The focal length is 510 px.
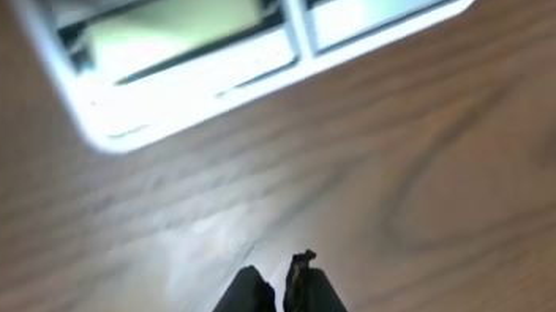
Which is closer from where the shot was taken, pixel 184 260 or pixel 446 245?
pixel 184 260

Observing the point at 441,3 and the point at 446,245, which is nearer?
the point at 441,3

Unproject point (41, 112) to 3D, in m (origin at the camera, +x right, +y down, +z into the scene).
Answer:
(-0.077, -0.014, 0.167)

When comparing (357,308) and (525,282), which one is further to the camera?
(525,282)

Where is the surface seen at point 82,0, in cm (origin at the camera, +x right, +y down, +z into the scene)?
(-5.4, -4.3, 14.0)

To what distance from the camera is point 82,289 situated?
194 millimetres

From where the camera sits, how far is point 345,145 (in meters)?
0.21

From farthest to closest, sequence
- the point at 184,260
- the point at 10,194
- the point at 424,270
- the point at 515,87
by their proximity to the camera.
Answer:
the point at 424,270
the point at 515,87
the point at 184,260
the point at 10,194

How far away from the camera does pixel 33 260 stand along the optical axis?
18.4 centimetres

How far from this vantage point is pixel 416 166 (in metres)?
0.23

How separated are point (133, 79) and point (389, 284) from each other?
0.507 ft

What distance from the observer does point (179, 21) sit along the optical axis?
0.15m

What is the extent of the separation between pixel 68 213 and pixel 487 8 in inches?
7.18

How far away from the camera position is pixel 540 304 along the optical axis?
287 mm

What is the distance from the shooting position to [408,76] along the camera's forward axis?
0.680 ft

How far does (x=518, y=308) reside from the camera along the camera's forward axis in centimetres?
28.1

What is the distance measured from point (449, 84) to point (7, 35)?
0.17m

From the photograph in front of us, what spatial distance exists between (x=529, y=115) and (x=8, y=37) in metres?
0.22

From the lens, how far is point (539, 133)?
0.24 metres

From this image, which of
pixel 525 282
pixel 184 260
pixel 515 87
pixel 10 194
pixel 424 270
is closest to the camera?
pixel 10 194

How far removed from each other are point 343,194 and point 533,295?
0.14 meters

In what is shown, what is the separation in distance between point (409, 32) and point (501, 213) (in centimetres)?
11.8

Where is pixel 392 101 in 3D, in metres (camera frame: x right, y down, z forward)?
(0.047, -0.023, 0.209)
